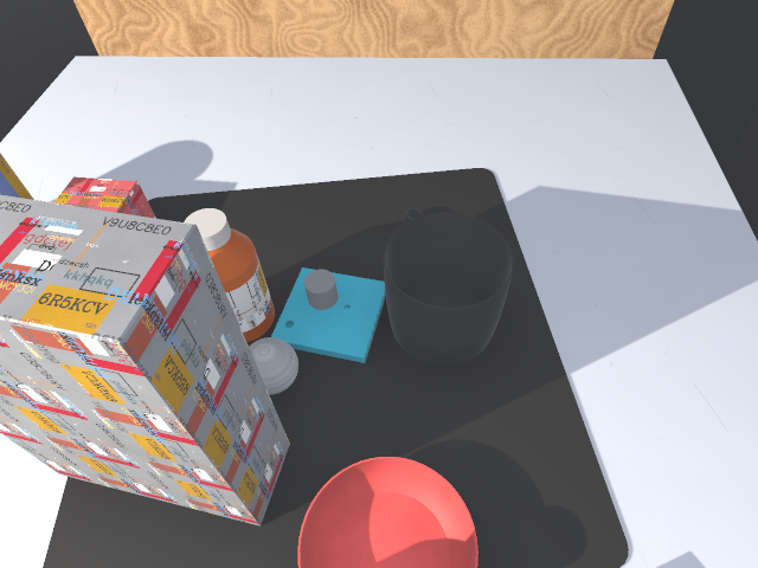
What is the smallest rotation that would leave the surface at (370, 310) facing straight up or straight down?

0°.

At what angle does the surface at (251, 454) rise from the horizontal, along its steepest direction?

90°.

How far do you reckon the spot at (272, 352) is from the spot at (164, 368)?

7.1 in.

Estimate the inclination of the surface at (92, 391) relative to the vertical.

0°.

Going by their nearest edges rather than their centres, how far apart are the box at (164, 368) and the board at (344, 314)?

3.0 in.

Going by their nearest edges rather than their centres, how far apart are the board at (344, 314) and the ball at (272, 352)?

0.5 in.

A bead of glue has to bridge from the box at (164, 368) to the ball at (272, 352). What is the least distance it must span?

1.0 in.

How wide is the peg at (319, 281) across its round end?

1.0 in.

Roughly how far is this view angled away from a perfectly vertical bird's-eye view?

39°.

